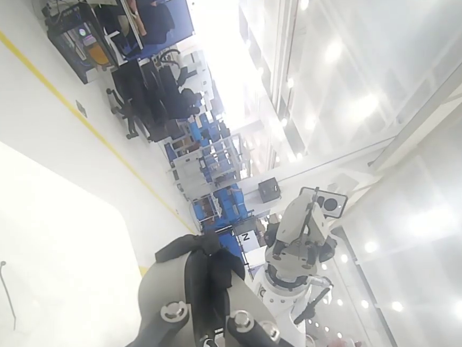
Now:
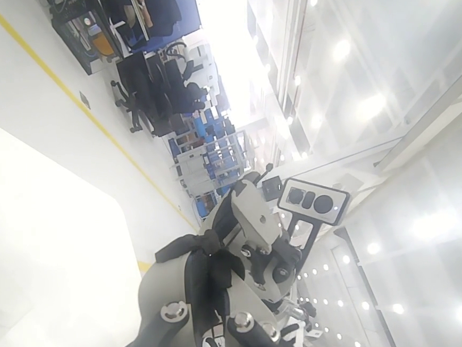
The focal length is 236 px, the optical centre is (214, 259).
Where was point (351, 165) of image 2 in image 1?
[346, 165]
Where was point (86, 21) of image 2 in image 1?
[82, 31]
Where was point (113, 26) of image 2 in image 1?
[108, 36]
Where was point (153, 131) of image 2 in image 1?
[149, 137]
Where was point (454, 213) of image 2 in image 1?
[449, 210]
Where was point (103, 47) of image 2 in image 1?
[99, 56]
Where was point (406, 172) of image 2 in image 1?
[400, 171]
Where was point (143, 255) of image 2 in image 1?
[143, 260]
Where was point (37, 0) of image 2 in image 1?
[33, 13]
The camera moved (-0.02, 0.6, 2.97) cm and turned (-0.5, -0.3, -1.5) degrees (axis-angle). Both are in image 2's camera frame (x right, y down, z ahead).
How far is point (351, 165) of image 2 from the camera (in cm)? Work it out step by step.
Match in image 1: (346, 165)
Lens distortion: small
Corrected for the turn = (346, 165) rotated by (0.5, 0.3, 1.5) degrees = (351, 166)
Parallax in y = 166 - 165 = 1 px, too small to triangulate
Depth by eye ≈ 738.3 cm
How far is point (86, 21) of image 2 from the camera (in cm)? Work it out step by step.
Match in image 1: (82, 31)
Lens distortion: small
Corrected for the turn = (82, 31) rotated by (0.5, 0.3, 1.5) degrees = (89, 24)
Parallax in x = 89 - 86 = 3 px, too small to triangulate
Depth by eye ≈ 218.3 cm
